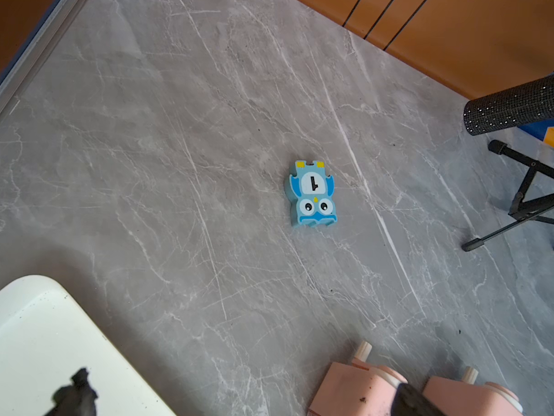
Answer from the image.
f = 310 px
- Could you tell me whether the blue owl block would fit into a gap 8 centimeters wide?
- yes
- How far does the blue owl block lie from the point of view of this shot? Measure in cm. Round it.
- 34 centimeters
